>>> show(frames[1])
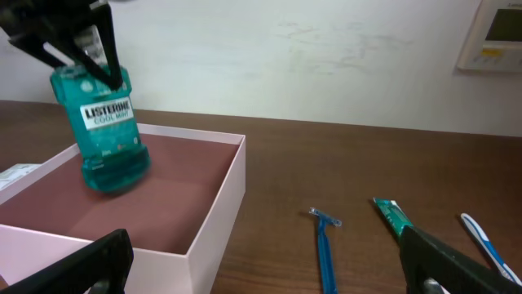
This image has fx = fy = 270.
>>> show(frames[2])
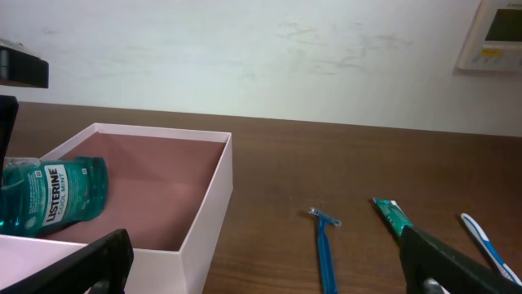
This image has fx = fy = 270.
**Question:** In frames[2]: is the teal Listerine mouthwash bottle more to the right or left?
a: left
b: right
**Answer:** a: left

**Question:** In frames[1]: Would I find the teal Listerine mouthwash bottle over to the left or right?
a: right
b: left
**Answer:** b: left

